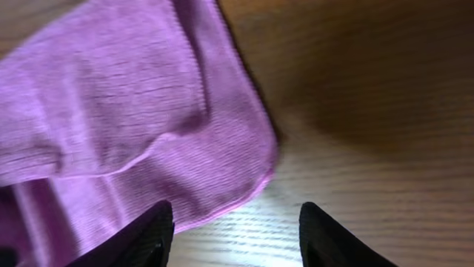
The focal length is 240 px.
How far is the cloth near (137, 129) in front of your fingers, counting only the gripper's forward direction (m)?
About 0.085 meters

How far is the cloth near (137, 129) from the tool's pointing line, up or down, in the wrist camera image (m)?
0.002 meters up

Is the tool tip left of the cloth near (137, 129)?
Nope

